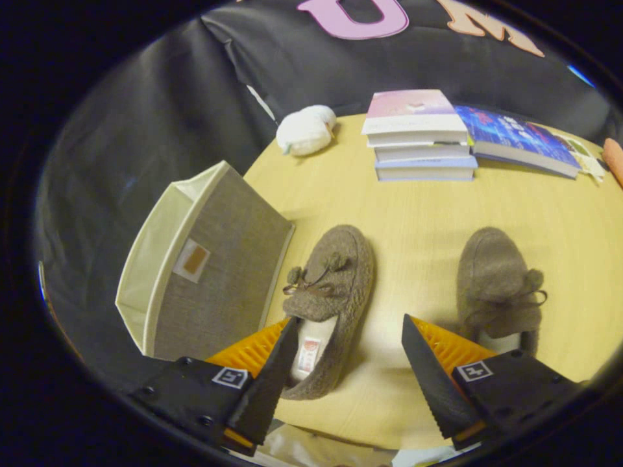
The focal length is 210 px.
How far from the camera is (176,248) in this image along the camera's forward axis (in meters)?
0.18

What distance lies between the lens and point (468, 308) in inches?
5.34

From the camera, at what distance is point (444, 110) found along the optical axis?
248 mm

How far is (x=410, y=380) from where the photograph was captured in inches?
6.27

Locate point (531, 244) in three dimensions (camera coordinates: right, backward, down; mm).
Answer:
(281, -163, 12)

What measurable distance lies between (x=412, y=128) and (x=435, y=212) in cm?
14.5

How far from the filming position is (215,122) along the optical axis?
0.56m

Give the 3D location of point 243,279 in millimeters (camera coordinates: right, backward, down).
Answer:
(-93, -268, 69)

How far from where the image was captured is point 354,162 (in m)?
0.40

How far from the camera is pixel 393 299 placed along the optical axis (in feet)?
0.74

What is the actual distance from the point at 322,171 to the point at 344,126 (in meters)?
0.23

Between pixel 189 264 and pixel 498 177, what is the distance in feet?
1.50

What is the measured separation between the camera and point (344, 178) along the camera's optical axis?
38.5 centimetres

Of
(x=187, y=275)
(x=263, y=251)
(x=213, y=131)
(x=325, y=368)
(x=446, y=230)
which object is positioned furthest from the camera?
(x=213, y=131)

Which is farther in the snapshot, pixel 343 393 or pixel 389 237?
pixel 389 237

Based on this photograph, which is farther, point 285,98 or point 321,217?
point 285,98

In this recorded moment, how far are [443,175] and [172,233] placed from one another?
0.47 metres

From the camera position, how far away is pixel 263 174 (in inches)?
20.23

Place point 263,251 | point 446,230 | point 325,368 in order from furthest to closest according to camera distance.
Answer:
point 263,251
point 446,230
point 325,368

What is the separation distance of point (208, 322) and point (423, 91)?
621mm

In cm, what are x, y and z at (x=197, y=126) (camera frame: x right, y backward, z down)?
(-38.1, -51.9, -38.4)

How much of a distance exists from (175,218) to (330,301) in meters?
0.32
